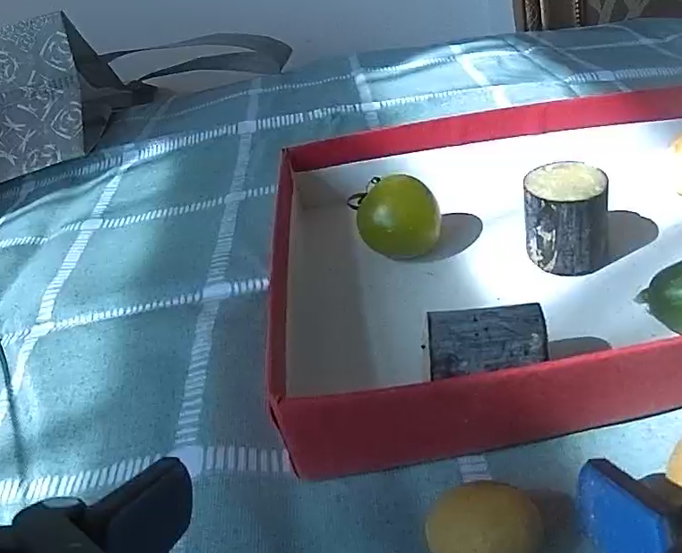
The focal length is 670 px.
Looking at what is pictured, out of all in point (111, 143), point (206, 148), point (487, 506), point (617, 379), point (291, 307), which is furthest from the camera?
point (111, 143)

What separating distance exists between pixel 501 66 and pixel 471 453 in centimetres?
40.8

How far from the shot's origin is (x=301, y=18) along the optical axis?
2.348 feet

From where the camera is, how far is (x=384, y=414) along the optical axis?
0.566ft

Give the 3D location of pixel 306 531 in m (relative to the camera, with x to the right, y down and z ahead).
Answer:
(-0.010, 0.070, 0.174)

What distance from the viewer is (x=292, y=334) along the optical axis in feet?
0.81

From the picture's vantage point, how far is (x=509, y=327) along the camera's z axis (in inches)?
7.01

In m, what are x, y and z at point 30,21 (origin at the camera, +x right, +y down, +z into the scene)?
(-0.230, -0.189, 0.429)

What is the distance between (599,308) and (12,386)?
238mm

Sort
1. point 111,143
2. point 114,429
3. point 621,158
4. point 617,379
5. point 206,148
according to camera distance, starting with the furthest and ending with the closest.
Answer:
point 111,143 → point 206,148 → point 621,158 → point 114,429 → point 617,379

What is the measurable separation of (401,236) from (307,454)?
0.369ft

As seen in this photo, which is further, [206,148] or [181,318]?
[206,148]

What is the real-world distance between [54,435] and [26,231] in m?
0.21

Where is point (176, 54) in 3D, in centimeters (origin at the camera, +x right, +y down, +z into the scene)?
(-14.9, -19.9, 56.4)

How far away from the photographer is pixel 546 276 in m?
0.25

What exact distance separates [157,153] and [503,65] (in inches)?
11.00

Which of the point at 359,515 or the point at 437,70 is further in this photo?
the point at 437,70

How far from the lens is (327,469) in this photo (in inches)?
7.33

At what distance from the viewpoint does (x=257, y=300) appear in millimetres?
277

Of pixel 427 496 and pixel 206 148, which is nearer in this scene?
pixel 427 496

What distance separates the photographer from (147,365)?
0.822 feet

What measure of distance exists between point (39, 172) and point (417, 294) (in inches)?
14.36

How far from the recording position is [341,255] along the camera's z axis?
29.1 cm
